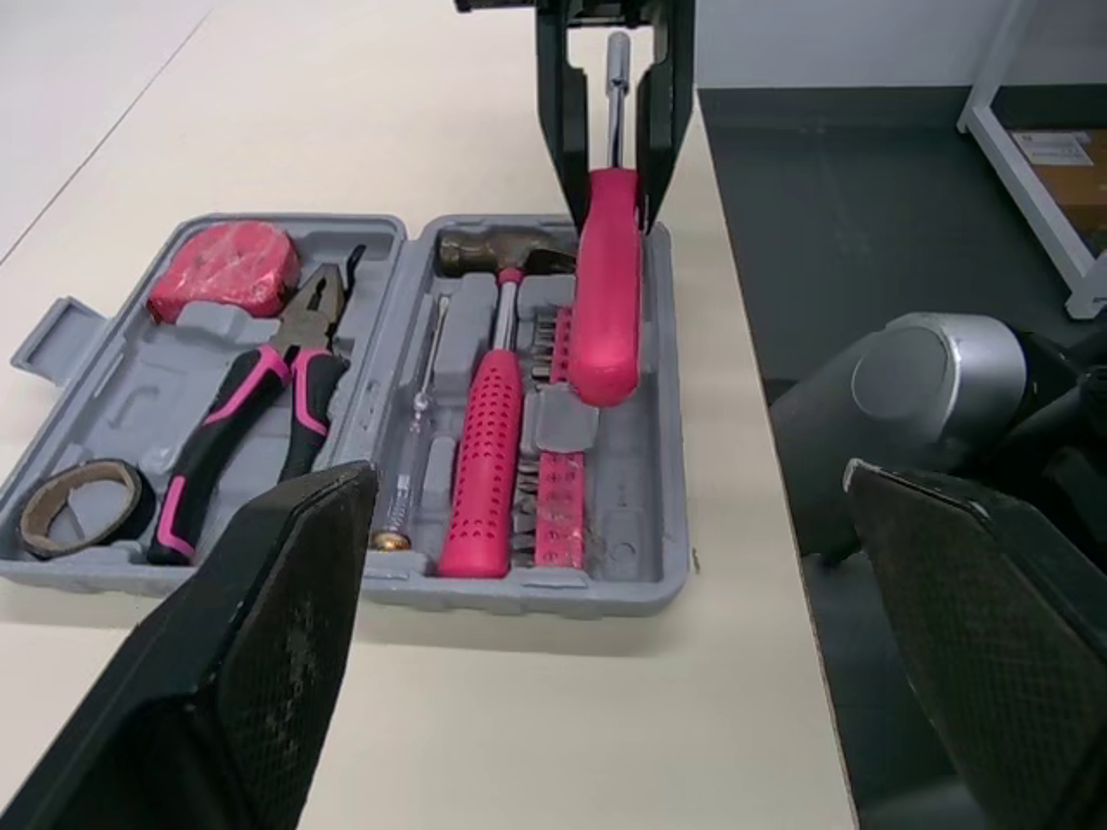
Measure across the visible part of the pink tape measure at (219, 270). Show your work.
True size ≈ 6.4 cm
Opposite edges: (162, 273), (300, 268)
Apparent size = √((300 - 162)² + (273 - 268)²) = 138 px
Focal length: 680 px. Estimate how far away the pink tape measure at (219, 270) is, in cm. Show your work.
Distance = focal length · true size / apparent size = 680 · 6.4 / 138 = 31.5 cm
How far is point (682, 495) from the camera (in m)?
0.24
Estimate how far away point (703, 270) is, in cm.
33.9
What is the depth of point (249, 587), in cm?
6.3
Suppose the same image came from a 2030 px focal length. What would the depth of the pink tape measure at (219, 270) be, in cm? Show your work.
Distance = focal length · true size / apparent size = 2030 · 6.4 / 138 = 94.1 cm
